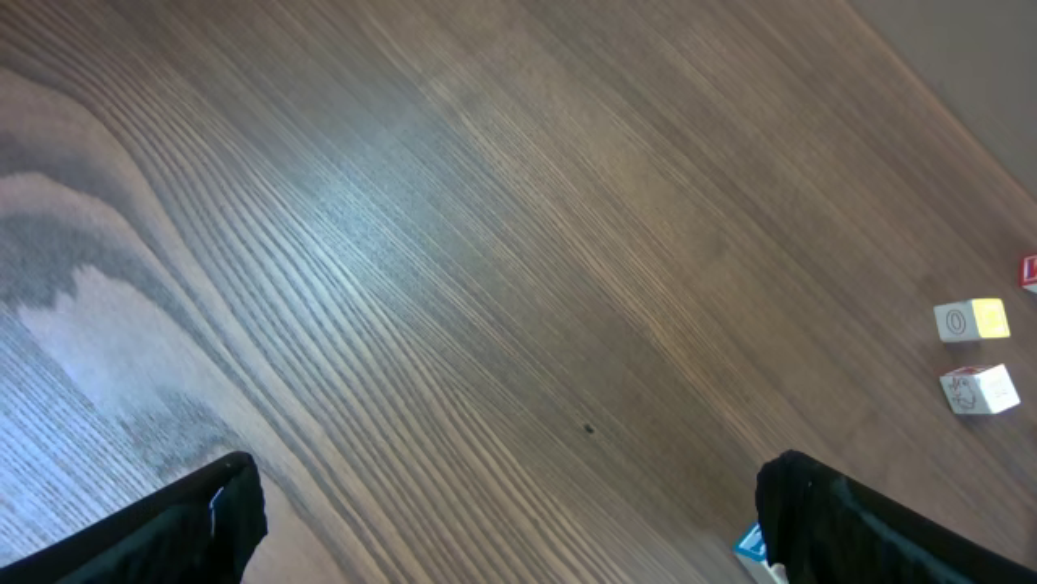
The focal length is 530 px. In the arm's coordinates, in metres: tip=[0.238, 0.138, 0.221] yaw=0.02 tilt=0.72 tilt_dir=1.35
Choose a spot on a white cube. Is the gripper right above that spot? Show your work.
White cube: pixel (977, 386)
Going straight down, the gripper lands at: (435, 439)
Error right in the image ≈ 0.391 m
Error up in the image ≈ 0.038 m
Image right, in the arm's axes = (cos(yaw), sin(yaw)) = (cos(0.02), sin(0.02)) = (1.000, 0.020)
Image up, in the arm's axes = (-sin(yaw), cos(yaw)) = (-0.020, 1.000)
Move = error right × image right + error up × image up = 0.391 × (1.000, 0.020) + 0.038 × (-0.020, 1.000) = (0.390, 0.046) m
New position = tip + move = (0.238, 0.138) + (0.390, 0.046) = (0.628, 0.184) m
Length of the move = √(0.390² + 0.046²) = 0.393 m
Lined up (within 0.02 m)? 0.393 ≥ 0.02, so no
